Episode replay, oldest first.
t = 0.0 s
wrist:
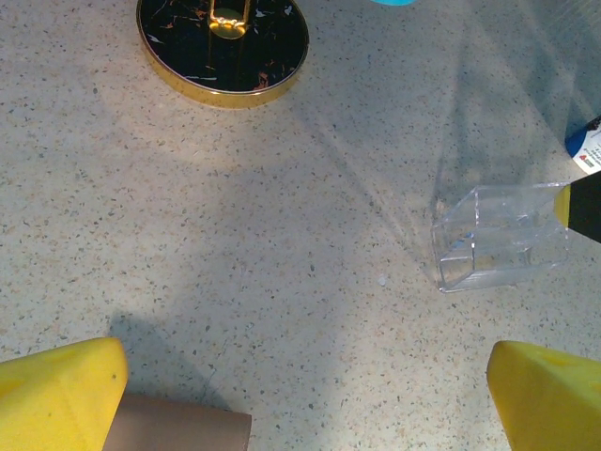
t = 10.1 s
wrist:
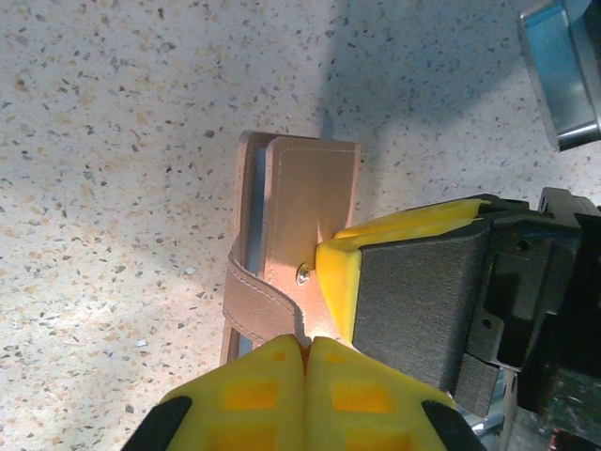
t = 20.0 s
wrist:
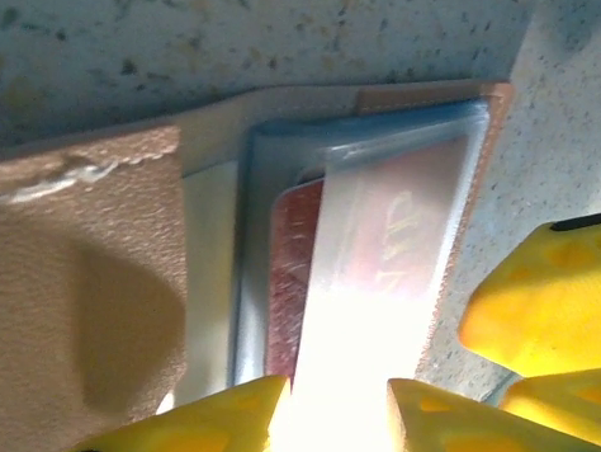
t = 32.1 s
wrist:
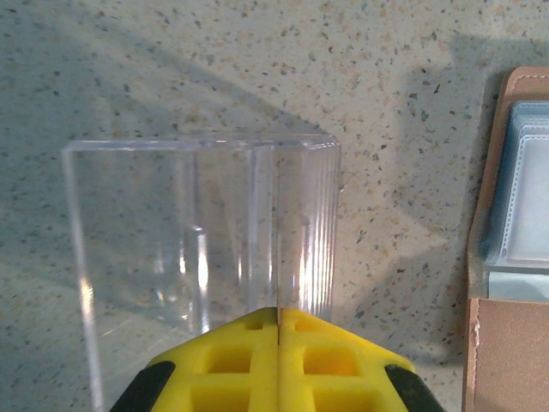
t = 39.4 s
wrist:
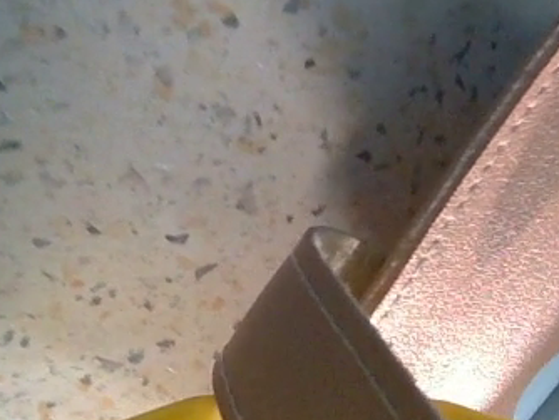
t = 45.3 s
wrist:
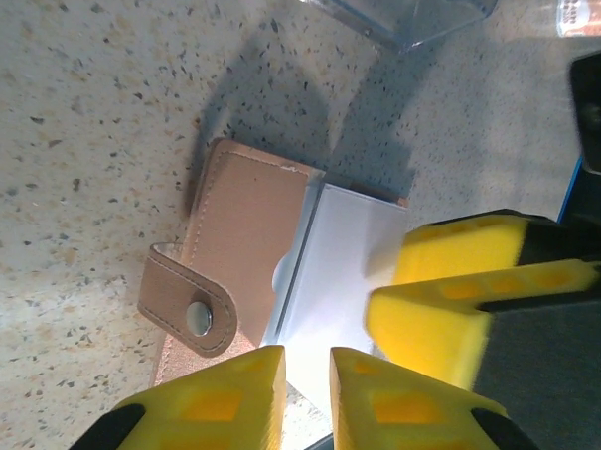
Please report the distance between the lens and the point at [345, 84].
approximately 0.193 m
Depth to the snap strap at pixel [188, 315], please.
approximately 0.111 m
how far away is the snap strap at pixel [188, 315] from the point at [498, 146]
approximately 0.333 m
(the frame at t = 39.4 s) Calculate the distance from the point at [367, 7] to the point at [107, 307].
approximately 0.058 m
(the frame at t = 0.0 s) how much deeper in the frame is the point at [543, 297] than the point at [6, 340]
approximately 0.121 m
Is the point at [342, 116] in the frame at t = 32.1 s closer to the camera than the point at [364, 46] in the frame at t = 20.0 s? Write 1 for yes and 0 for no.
0
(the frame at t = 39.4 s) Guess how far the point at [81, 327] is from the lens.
approximately 0.100 m
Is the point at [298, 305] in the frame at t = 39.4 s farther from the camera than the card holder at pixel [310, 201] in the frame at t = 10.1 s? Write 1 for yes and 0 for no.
0
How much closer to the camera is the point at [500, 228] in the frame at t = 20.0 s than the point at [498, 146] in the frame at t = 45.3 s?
0.159 m
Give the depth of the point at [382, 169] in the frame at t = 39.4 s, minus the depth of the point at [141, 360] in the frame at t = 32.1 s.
-0.073 m
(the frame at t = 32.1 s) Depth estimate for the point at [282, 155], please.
approximately 0.148 m
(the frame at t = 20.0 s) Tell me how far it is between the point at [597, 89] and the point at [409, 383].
approximately 0.174 m
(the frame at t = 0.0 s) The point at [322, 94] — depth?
approximately 0.362 m
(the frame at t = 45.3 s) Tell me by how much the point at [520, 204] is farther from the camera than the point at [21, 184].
approximately 0.325 m
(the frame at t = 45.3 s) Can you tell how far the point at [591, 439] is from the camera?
approximately 0.099 m
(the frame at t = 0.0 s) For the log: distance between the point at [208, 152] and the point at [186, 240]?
approximately 0.079 m
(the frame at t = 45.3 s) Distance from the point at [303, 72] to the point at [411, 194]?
approximately 0.130 m
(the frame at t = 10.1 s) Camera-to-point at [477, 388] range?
approximately 0.109 m
